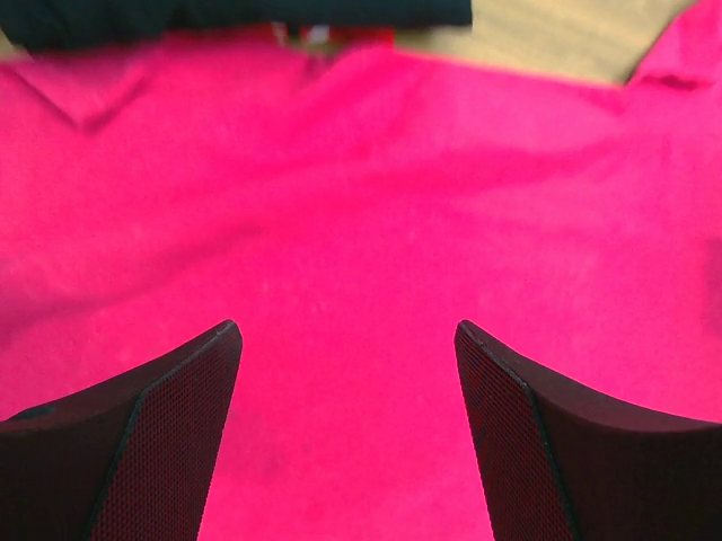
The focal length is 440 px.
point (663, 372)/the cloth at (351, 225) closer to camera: the cloth at (351, 225)
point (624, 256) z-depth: 333 mm
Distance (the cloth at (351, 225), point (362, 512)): 168 mm
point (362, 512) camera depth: 254 mm
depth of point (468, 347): 135 mm
